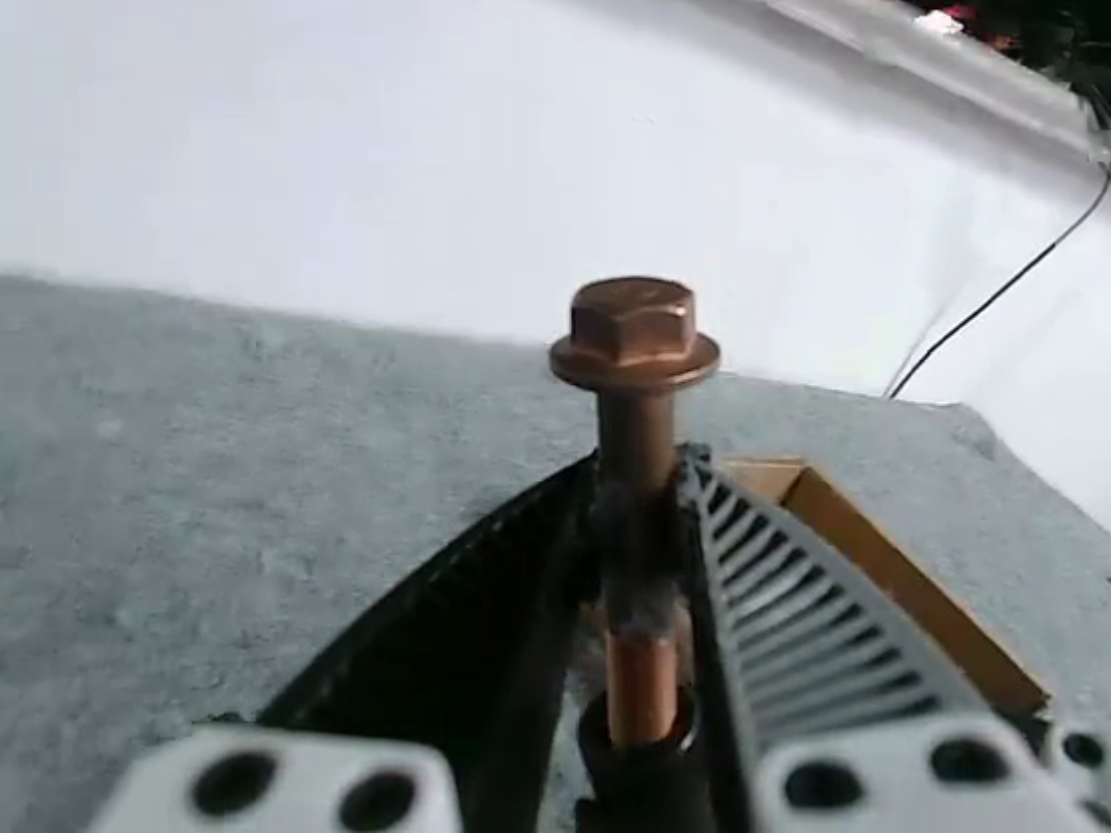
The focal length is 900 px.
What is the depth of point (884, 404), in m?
0.735
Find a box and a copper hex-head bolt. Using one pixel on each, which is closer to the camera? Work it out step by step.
Box: pixel (788, 482), depth ≈ 44.7 cm
Copper hex-head bolt: pixel (632, 348), depth ≈ 10.7 cm
Comparison: 10.7 < 44.7
Answer: copper hex-head bolt
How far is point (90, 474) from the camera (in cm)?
31.4
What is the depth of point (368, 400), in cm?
42.9
